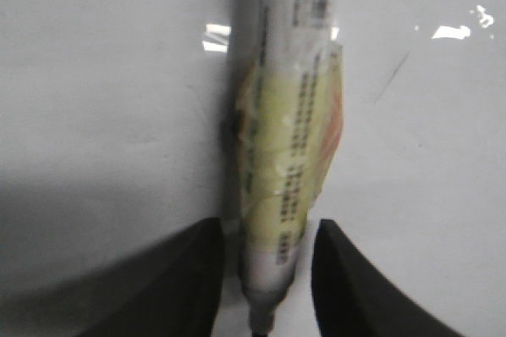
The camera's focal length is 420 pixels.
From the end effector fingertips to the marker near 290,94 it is 53 mm.
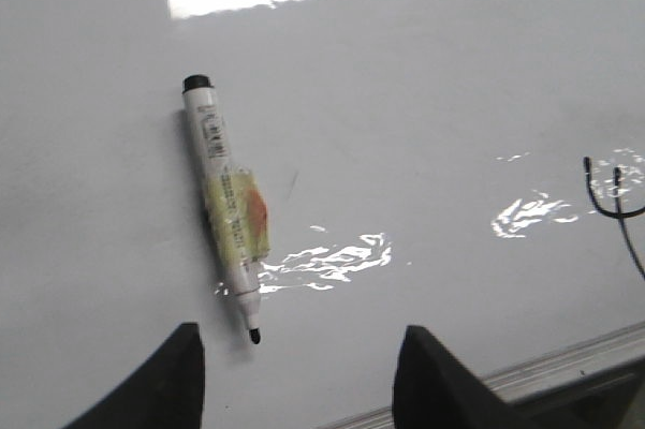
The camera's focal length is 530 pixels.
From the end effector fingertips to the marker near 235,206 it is 135 mm.
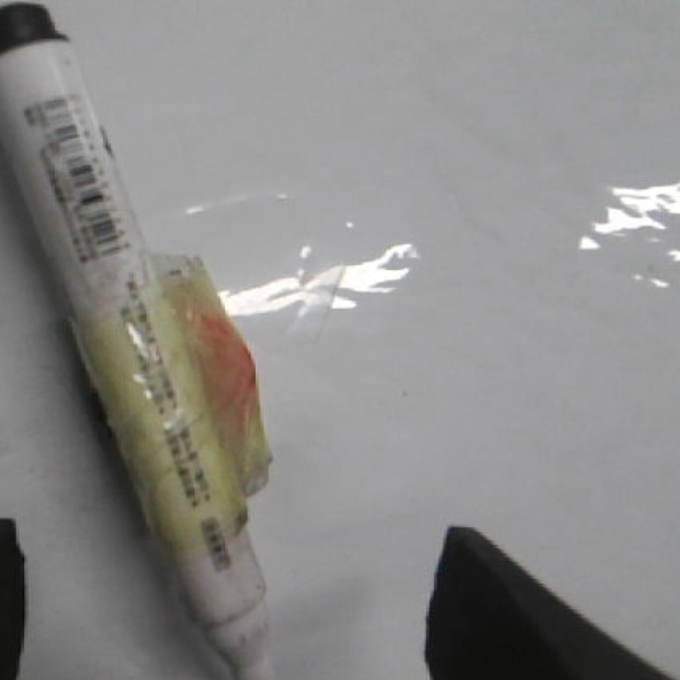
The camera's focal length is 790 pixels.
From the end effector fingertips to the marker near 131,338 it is 41 mm.
